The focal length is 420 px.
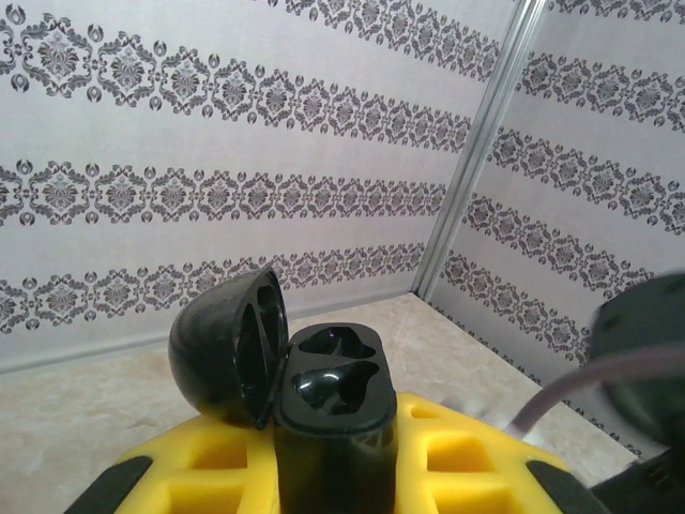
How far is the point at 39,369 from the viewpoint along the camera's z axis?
488mm

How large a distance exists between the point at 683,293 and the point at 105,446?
1.580ft

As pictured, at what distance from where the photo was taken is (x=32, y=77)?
38.4cm

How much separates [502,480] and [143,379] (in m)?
0.53

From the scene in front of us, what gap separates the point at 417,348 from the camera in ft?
2.38

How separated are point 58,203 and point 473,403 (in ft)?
1.98

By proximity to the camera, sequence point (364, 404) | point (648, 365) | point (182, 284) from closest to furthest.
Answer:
1. point (364, 404)
2. point (648, 365)
3. point (182, 284)

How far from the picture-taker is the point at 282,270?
69.2 cm

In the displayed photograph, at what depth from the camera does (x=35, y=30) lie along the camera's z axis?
370 millimetres

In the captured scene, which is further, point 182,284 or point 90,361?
point 182,284

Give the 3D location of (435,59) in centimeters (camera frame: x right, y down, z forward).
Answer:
(16.1, -32.5, 67.7)

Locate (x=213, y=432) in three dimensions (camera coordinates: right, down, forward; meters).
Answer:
(-0.020, 0.028, 0.069)

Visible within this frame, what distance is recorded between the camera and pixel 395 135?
2.312 ft

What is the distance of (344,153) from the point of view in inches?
25.82

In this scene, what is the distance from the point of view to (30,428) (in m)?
0.42

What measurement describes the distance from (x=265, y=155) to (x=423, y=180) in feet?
1.16

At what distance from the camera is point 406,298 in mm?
887

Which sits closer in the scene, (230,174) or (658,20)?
(230,174)

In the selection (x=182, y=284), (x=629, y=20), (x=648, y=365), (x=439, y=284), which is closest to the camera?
(x=648, y=365)

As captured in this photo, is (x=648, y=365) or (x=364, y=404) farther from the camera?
(x=648, y=365)

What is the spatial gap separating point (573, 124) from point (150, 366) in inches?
29.73

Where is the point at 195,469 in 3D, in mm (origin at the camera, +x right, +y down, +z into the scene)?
(-20, 30, 60)

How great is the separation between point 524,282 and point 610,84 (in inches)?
14.06
